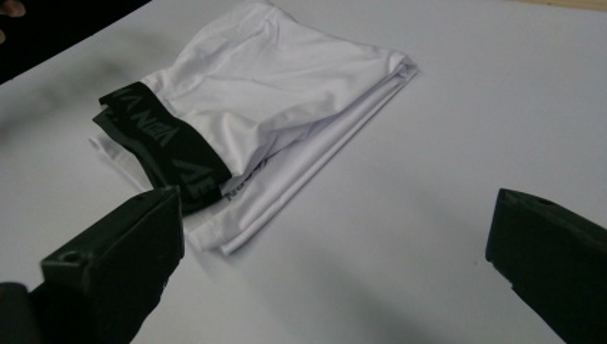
**Question:** Can you tell me which is farther away, the spot at <487, 227> or the spot at <498, 141>? Use a full sentence.
**Answer:** Out of the spot at <487, 227> and the spot at <498, 141>, the one further from the camera is the spot at <498, 141>.

**Question:** Give the depth of the spot at <256, 91> relative to the camera. Use a full sentence.
**Answer:** Along the camera's viewing axis, the spot at <256, 91> is 28.1 centimetres out.

**Question:** I want the one farther from the camera, the spot at <444, 199> or the spot at <391, 145>. Use a full sentence.
**Answer:** When the spot at <444, 199> and the spot at <391, 145> are compared by camera distance, the farther is the spot at <391, 145>.

**Question:** Please report the distance between the lens and the spot at <528, 66>. Use a full sentence.
**Answer:** The spot at <528, 66> lies at roughly 22.1 centimetres from the camera.

**Question:** Could you tell me how far apart the spot at <256, 91> and the spot at <444, 199> really are? Use a full sentence.
**Answer:** The 3D distance between the spot at <256, 91> and the spot at <444, 199> comes to 18.4 centimetres.

**Question:** What's the z-distance of the spot at <517, 69> from the camera? Use a full sentence.
**Answer:** The spot at <517, 69> has a depth from the camera of 22.2 centimetres.

**Question:** Compute the norm of the vector from the spot at <528, 66> to the spot at <391, 145>. Use a full sentence.
**Answer:** The distance of the spot at <528, 66> from the spot at <391, 145> is about 12.0 centimetres.

